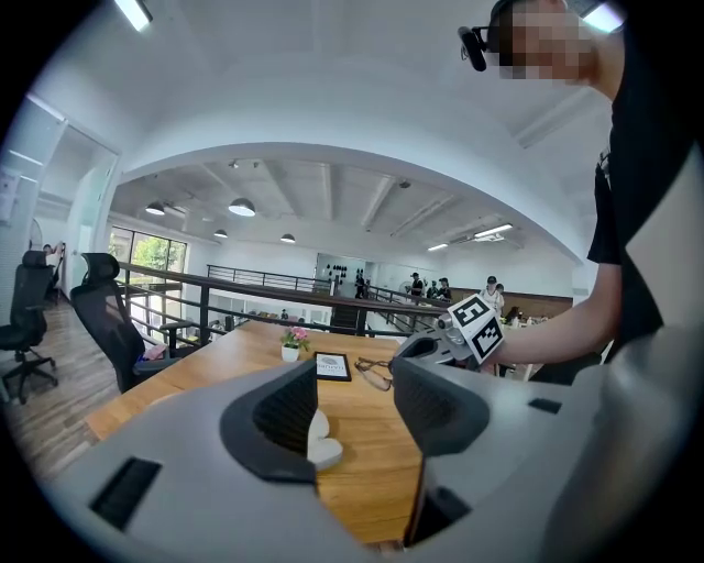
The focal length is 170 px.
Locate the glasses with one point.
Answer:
(375, 375)

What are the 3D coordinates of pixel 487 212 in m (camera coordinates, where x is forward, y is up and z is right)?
(3.361, 1.685, 3.460)

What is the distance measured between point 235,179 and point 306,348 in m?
5.00

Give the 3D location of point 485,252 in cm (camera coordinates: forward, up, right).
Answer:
(436.3, 83.7, 420.9)

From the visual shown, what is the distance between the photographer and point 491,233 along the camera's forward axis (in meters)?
3.35

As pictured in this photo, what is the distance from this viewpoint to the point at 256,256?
538.3 cm

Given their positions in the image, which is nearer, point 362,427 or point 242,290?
point 362,427

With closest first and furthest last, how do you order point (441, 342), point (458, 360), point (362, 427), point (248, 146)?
point (458, 360), point (441, 342), point (362, 427), point (248, 146)

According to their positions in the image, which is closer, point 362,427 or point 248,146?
point 362,427

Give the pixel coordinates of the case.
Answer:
(321, 442)

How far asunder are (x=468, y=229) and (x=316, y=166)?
4446 millimetres

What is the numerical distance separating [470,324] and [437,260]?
19.514ft

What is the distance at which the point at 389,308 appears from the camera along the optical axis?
1.20m

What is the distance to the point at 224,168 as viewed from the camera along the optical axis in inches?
116.77

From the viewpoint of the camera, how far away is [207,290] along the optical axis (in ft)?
3.54

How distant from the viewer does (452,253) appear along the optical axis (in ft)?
17.82

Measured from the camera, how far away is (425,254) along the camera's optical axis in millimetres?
5375

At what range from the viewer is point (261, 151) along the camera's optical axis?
1145 millimetres

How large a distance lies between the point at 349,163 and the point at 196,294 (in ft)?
24.00
